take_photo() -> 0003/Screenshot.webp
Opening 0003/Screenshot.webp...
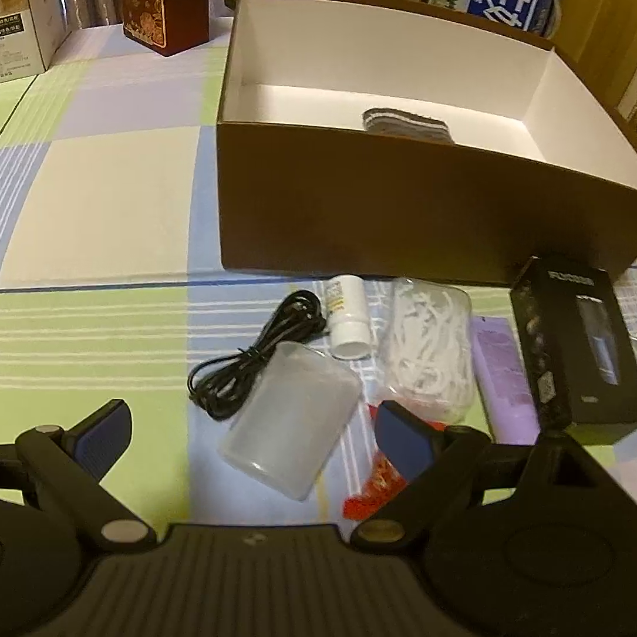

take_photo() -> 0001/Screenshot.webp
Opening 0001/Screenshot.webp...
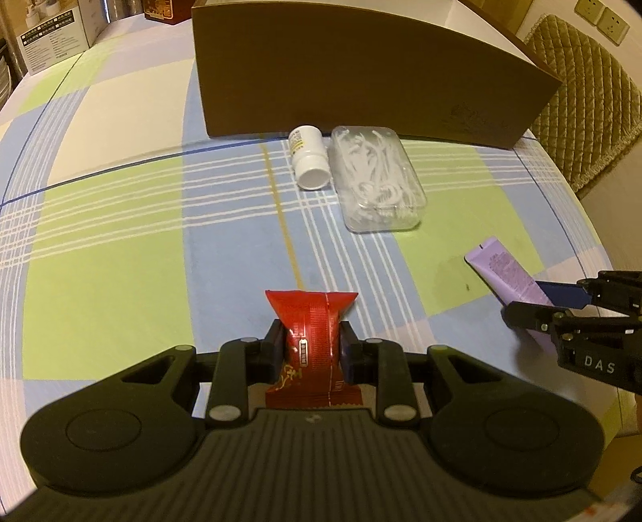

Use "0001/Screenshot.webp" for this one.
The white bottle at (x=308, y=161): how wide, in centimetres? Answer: 2.7
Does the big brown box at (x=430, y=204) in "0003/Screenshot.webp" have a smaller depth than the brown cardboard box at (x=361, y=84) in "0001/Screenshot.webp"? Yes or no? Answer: No.
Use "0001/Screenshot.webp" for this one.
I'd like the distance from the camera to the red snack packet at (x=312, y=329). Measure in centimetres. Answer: 14.1
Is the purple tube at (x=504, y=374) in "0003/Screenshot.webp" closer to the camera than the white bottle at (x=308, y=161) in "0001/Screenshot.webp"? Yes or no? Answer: No.
